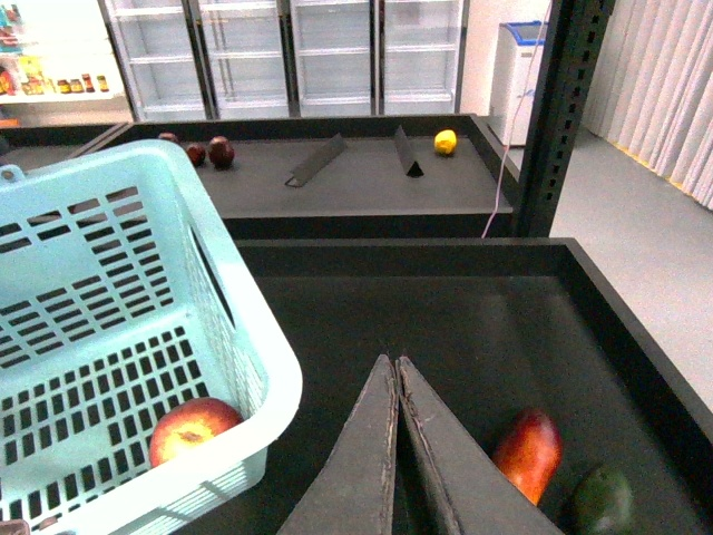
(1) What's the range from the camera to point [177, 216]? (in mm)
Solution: 397 mm
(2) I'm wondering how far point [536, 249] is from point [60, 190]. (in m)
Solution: 0.72 m
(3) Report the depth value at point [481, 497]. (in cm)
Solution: 6 cm
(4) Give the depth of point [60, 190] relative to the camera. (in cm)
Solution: 35 cm
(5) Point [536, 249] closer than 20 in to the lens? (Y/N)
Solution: N
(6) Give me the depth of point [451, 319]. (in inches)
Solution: 29 in
